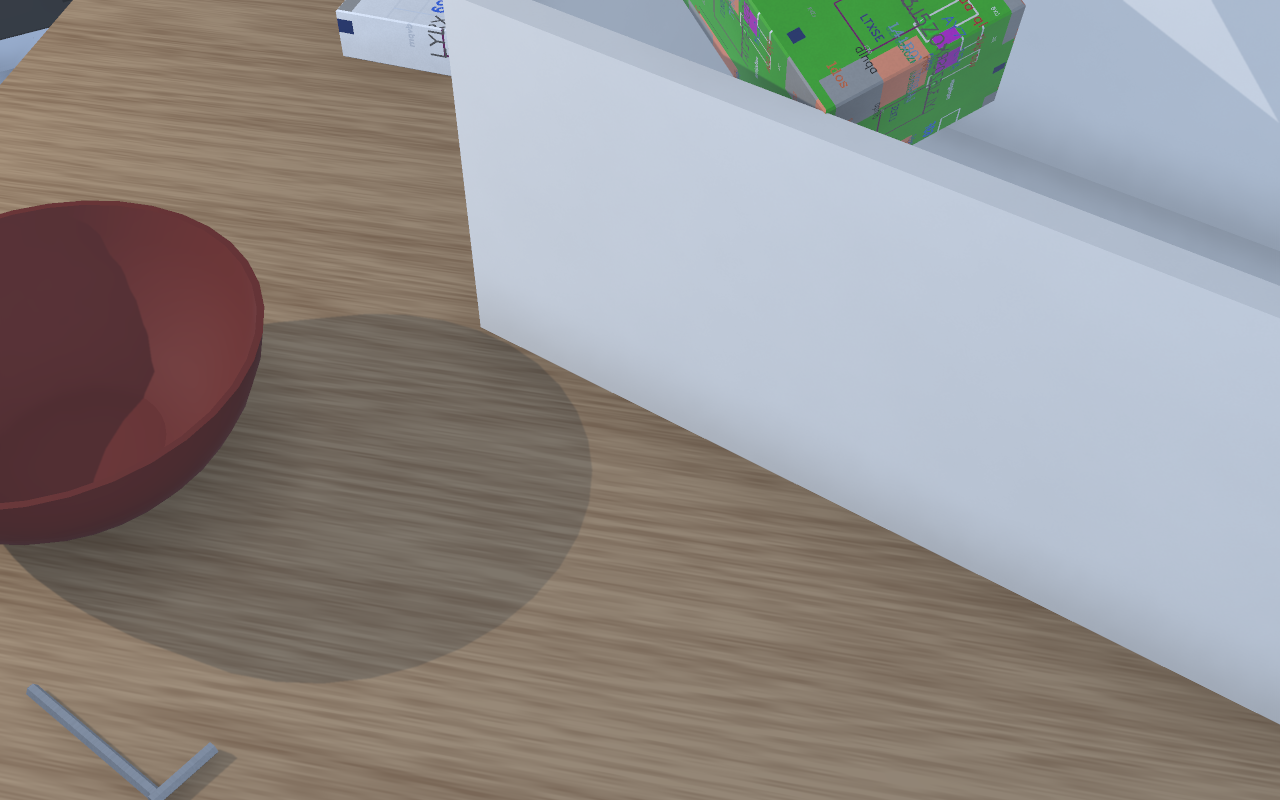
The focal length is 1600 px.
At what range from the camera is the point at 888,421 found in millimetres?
589

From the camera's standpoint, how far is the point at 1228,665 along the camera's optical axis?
56.1 centimetres

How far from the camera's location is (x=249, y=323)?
0.646 m

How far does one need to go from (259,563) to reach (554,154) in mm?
195

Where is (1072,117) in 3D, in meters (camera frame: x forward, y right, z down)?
(0.760, 0.206, -0.134)

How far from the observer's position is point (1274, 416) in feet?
1.587

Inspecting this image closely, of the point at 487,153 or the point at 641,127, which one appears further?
the point at 487,153

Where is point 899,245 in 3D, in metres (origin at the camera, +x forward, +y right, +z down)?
(0.533, 0.087, -0.052)

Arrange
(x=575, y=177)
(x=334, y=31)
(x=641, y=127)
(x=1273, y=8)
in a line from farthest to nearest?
1. (x=334, y=31)
2. (x=1273, y=8)
3. (x=575, y=177)
4. (x=641, y=127)

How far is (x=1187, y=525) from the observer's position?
53.2 centimetres

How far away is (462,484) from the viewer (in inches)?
25.51

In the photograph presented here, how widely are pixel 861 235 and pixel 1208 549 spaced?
15.6 cm

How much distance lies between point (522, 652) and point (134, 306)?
0.241 meters

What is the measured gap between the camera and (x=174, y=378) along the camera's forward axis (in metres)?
0.681

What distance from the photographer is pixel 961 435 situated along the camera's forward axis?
571 millimetres

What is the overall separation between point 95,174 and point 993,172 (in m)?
0.444

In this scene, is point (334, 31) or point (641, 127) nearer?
point (641, 127)
